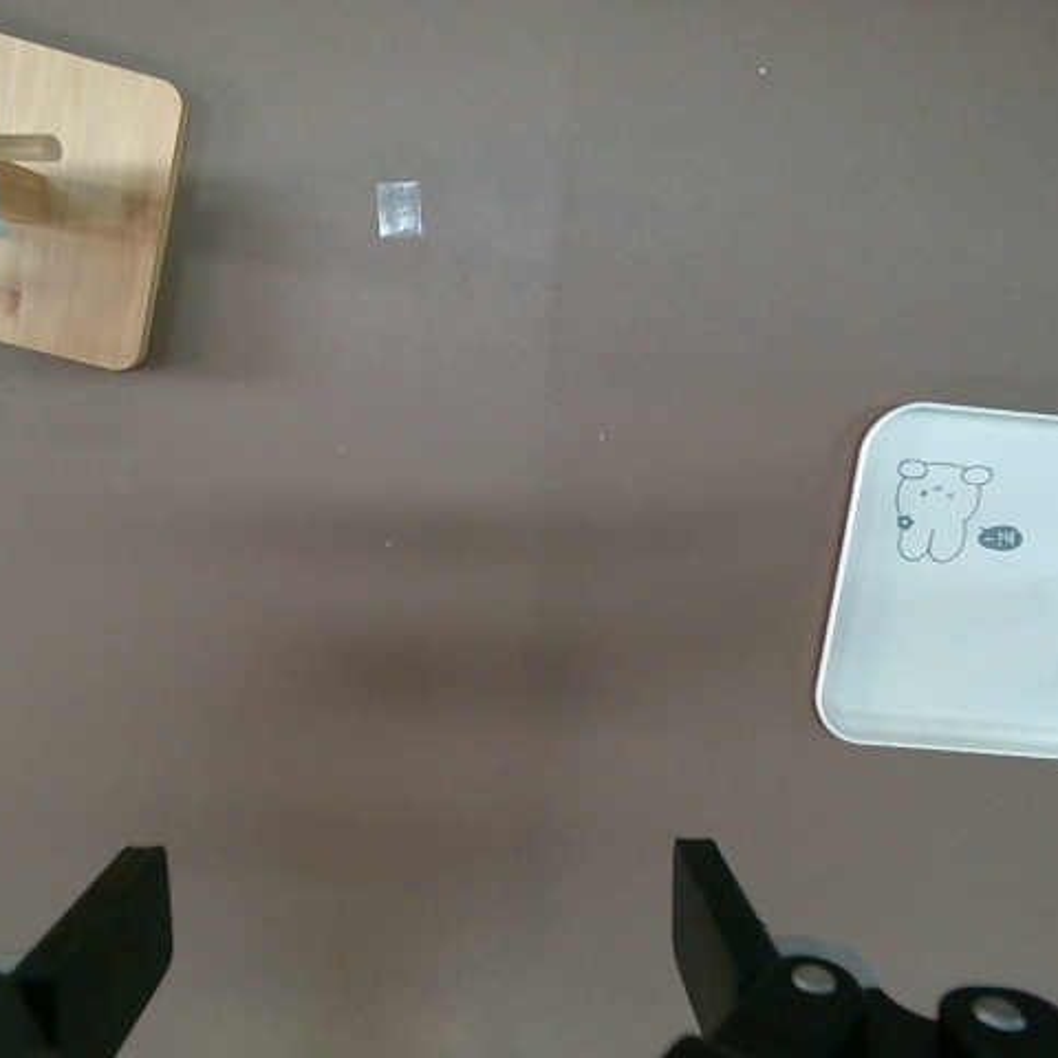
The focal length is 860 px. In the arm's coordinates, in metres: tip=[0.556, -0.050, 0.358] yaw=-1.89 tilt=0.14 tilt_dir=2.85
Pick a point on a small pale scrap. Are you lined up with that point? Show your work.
Small pale scrap: pixel (397, 199)
Going straight down, the gripper lands at: (461, 502)
Offset right in the picture: about -0.031 m
Offset up in the picture: about 0.175 m
Picture right, in the arm's axes = (cos(yaw), sin(yaw)) = (cos(-1.89), sin(-1.89)) = (-0.314, -0.949)
Picture up, in the arm's axes = (-sin(yaw), cos(yaw)) = (0.949, -0.314)
Move = offset right * picture right + offset up * picture up = -0.031 * (-0.314, -0.949) + 0.175 * (0.949, -0.314) = (0.176, -0.026) m
Goal = tip + move = (0.556, -0.050) + (0.176, -0.026) = (0.732, -0.076) m
Distance to move = sqrt(0.176^2 + (-0.026)^2) = 0.178 m
Lined up (within 0.02 m)? 0.178 >= 0.02, so no
